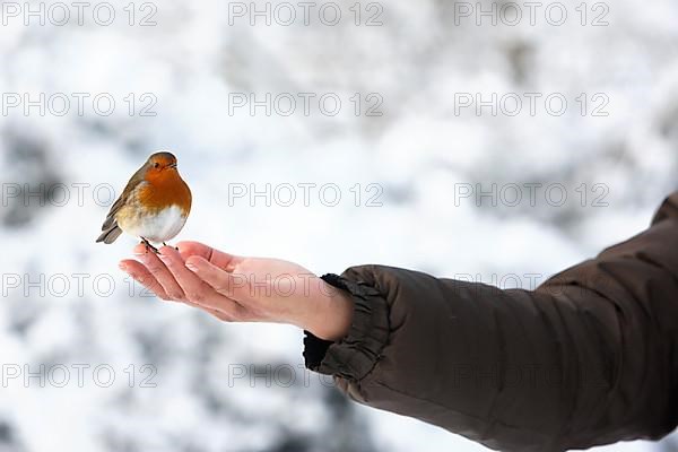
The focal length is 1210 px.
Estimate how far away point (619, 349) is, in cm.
108.4
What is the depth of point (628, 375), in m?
1.079
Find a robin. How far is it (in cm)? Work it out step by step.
Pixel: (150, 203)
Edge pixels: (112, 242), (175, 157)
Size in the image = √((175 − 112)² + (242 − 157)²) = 106 px
Real size ≈ 9.3 cm
Distance from the camera = focal length × real size ÷ size in the image = 1210 × 9.3 ÷ 106 = 106.2 cm
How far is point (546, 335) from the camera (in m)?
1.078
